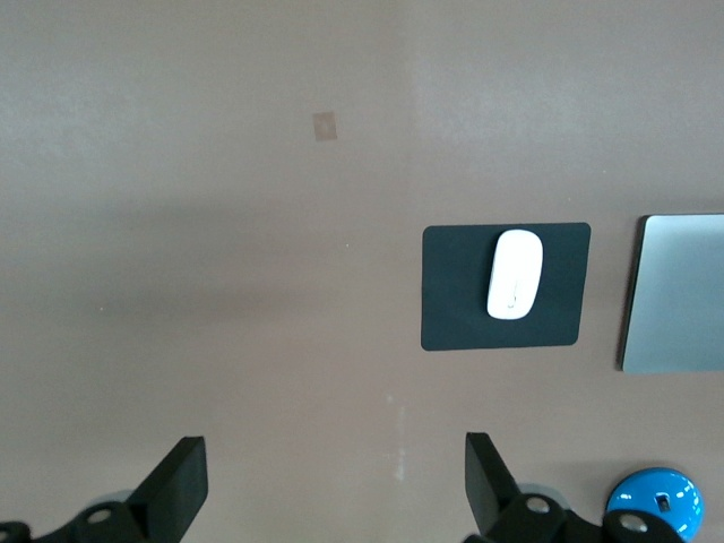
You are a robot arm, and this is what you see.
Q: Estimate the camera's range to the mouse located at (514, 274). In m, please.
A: 0.526 m.
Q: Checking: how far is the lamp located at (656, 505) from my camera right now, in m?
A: 0.621 m.
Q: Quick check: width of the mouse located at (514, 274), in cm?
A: 6.1 cm.
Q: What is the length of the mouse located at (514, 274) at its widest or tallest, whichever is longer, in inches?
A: 4.4 in.
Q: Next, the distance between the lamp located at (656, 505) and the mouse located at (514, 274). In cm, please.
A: 41.7 cm.
